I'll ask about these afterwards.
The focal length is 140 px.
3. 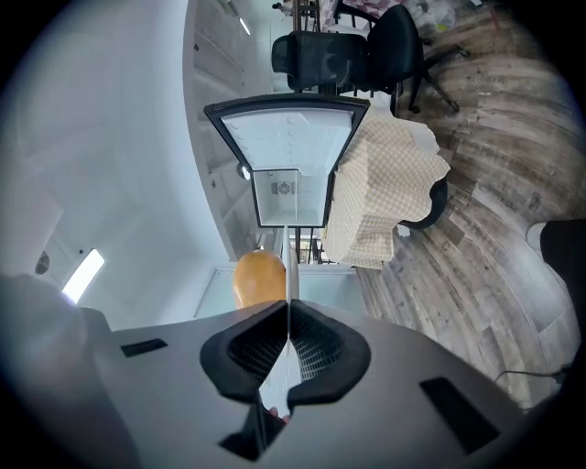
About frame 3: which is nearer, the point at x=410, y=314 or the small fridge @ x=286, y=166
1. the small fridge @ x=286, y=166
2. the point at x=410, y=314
1.

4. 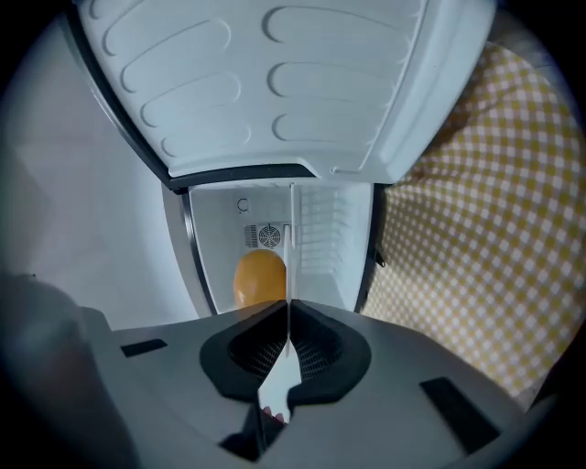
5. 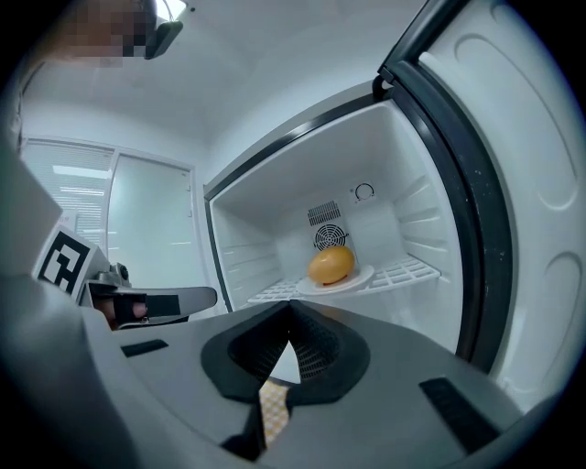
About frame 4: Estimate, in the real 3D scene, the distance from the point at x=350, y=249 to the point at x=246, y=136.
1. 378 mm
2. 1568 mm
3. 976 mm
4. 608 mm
1.

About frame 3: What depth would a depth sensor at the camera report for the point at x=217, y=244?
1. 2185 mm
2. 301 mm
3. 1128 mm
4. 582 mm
1.

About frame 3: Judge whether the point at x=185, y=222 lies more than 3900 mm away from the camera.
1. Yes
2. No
2.

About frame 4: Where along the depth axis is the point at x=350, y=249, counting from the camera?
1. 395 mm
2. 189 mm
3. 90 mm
1.

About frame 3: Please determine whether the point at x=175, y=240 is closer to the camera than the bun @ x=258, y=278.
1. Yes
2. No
2.

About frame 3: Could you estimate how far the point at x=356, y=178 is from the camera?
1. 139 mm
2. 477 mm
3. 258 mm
2.

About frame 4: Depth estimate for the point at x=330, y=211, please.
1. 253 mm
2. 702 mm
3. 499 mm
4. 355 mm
3.

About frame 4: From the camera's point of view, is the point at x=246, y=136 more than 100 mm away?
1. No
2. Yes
2.

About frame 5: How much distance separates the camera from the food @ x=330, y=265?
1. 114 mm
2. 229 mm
2.

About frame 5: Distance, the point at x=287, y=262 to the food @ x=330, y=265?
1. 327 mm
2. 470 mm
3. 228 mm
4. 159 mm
3.

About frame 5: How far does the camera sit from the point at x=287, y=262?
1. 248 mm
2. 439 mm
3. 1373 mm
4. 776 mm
2.

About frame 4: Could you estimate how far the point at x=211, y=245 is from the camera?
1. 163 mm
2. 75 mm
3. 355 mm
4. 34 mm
3.

